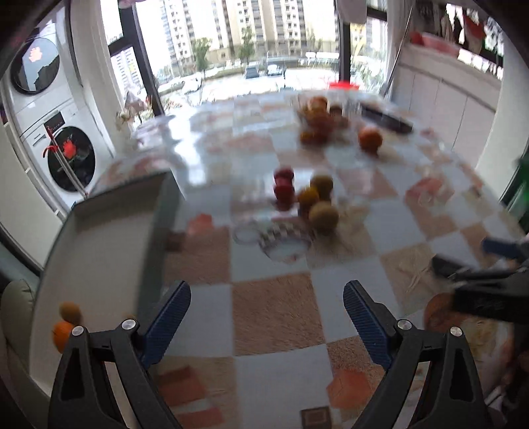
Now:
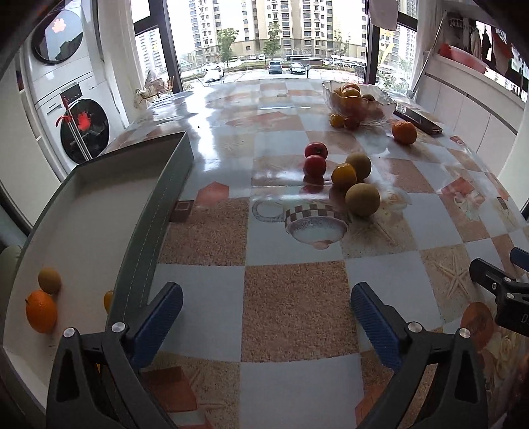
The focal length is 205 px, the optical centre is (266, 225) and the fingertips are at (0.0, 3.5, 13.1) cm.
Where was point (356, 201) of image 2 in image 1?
[317, 220]
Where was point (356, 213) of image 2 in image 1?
[319, 229]
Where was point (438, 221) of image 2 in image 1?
[400, 224]
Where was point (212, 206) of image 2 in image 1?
[199, 234]
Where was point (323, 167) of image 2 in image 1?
[290, 191]
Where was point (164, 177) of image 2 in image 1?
[157, 216]
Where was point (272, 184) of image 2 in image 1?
[248, 210]
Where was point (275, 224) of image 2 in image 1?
[252, 246]
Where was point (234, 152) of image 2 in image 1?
[214, 181]
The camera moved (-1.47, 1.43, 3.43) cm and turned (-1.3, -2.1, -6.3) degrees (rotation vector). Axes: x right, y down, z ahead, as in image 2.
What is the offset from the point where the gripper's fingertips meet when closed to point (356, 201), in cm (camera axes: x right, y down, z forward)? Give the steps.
Same point in image 1: (317, 220)
Lens distortion: too large to triangulate
Depth by eye ≈ 13.8 cm
Right of the camera ≈ 6.5 cm
Down from the camera ≈ -1.8 cm
From the fingertips = (right, down, depth) - fingertips = (6.5, -1.8, 13.8) - (0.0, 3.5, 13.1) = (6.5, -5.3, 0.7) cm
Would the fingertips close on that exact spot? no
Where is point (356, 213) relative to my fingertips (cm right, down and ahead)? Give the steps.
Same point in image 1: (319, 229)
Lens distortion: too large to triangulate
Depth by eye ≈ 14.3 cm
Right of the camera ≈ 6.7 cm
Down from the camera ≈ -1.0 cm
From the fingertips = (right, down, depth) - fingertips = (6.7, -1.0, 14.3) - (0.0, 3.5, 13.1) = (6.7, -4.5, 1.2) cm
Would the fingertips close on that exact spot? no
